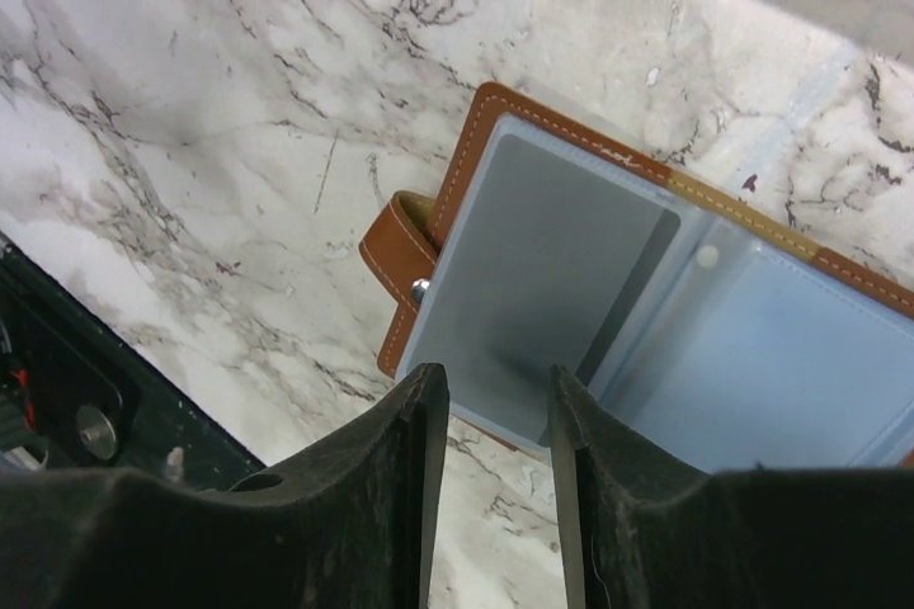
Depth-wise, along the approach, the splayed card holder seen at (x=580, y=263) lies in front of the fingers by 1.1 inches.
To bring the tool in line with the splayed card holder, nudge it right.
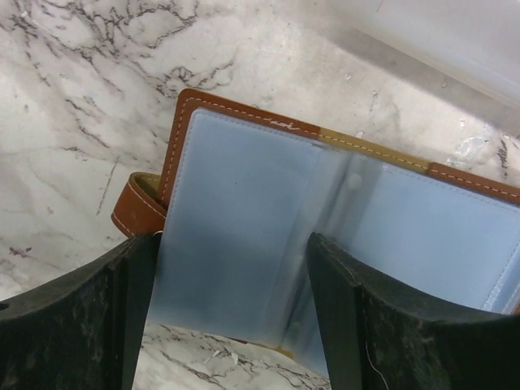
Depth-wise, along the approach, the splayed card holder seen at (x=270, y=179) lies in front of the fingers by 0.3 inches.
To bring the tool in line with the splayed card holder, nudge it right.
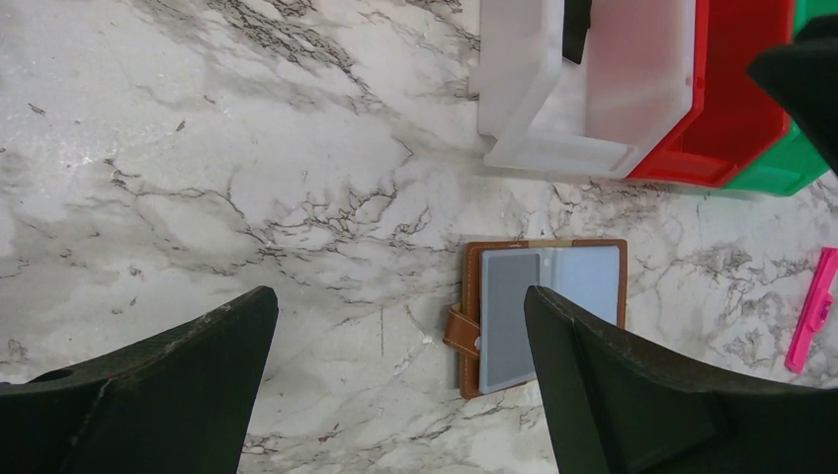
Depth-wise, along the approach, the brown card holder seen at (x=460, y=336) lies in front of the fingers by 1.8 inches.
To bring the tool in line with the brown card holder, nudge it right.
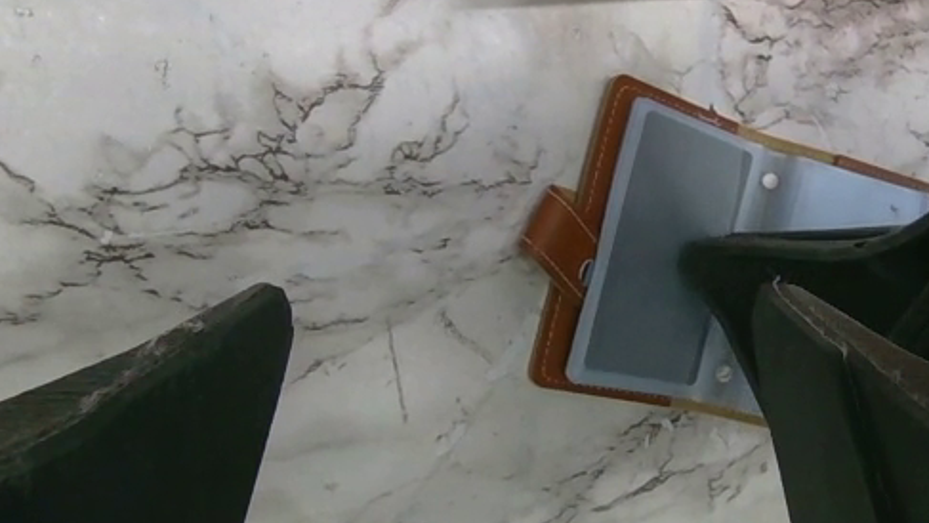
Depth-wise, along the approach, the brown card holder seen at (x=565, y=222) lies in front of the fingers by 3.2 inches.
